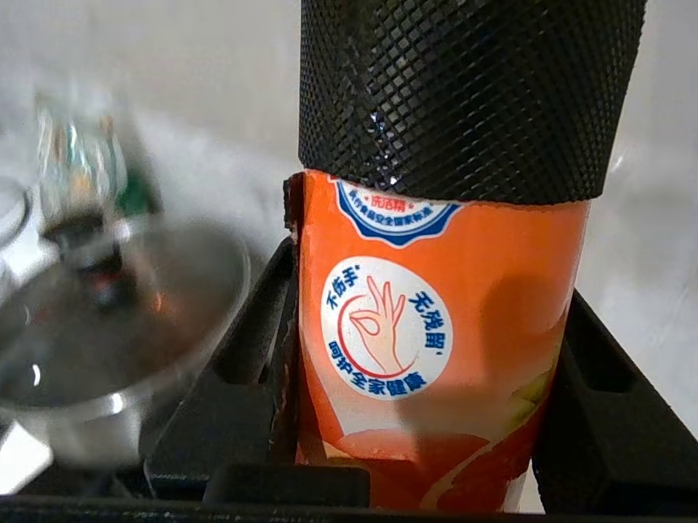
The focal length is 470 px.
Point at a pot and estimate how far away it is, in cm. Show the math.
Position in the image: (96, 343)
Endpoints: (34, 436), (175, 226)
Span in the image = √((175 - 34)² + (436 - 226)²) = 253 px
Real span ≈ 24.4 cm
Depth = focal length · real span / span in the image = 470 · 24.4 / 253 = 45.3 cm
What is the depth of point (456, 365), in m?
0.080
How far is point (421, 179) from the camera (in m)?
0.071
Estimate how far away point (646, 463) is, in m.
0.073
